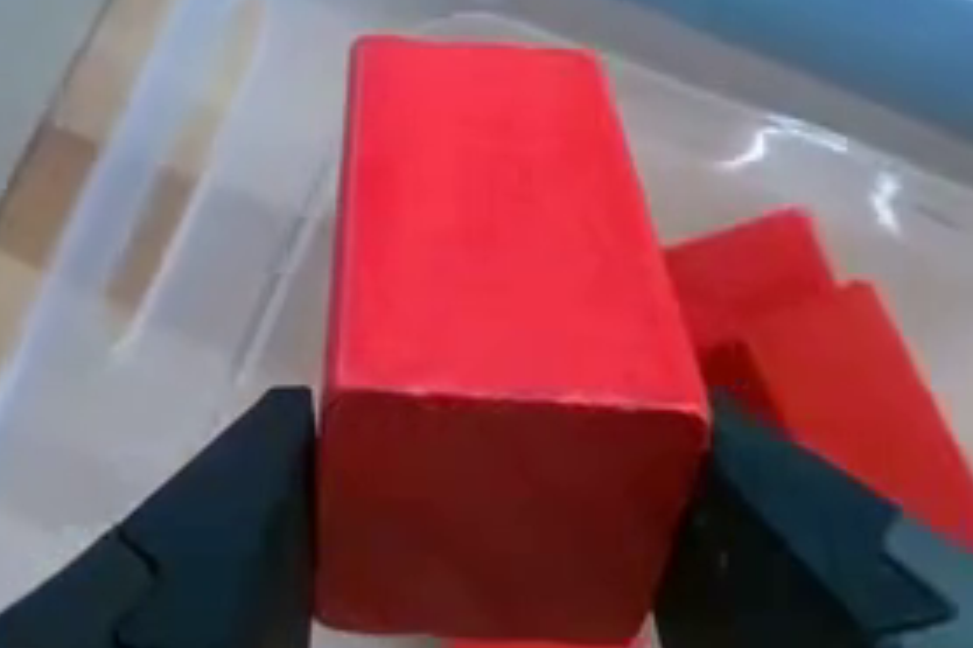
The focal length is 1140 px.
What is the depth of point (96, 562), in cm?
7.0
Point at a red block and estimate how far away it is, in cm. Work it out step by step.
Position in the image: (509, 404)
Opposite edges: (331, 332), (691, 353)
Span in pixels = √((691 - 331)² + (353 - 332)²) = 361 px
Physical span ≈ 2.8 cm
Distance from the camera = focal length · physical span / span in pixels = 1140 · 2.8 / 361 = 8.8 cm
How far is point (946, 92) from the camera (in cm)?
20.0
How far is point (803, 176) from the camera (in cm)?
21.8
